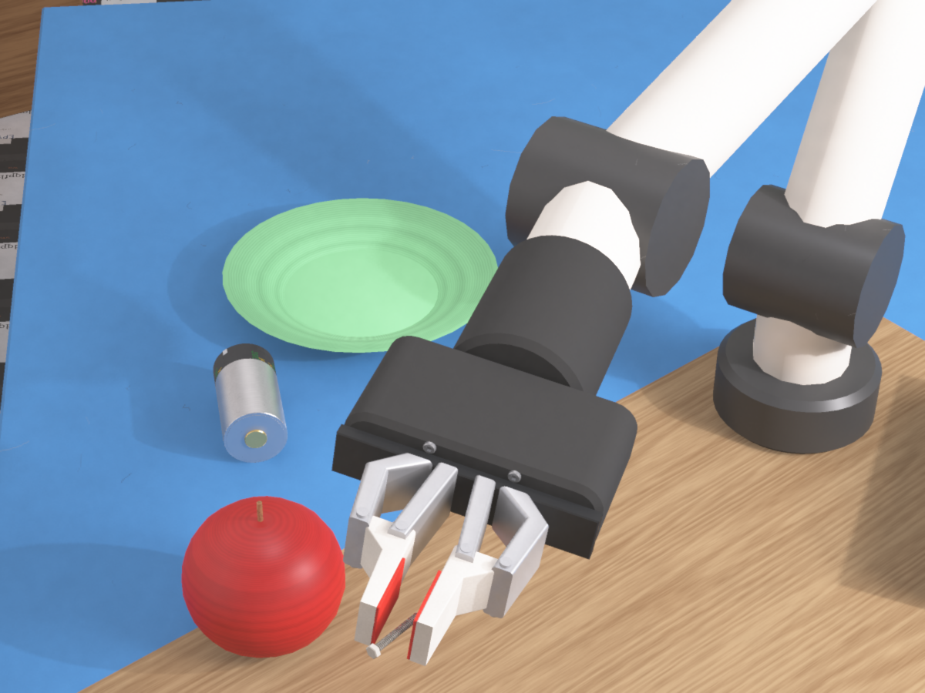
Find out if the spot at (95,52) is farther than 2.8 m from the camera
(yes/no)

no

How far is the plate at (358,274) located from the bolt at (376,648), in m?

0.490 m

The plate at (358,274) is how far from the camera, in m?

1.128 m

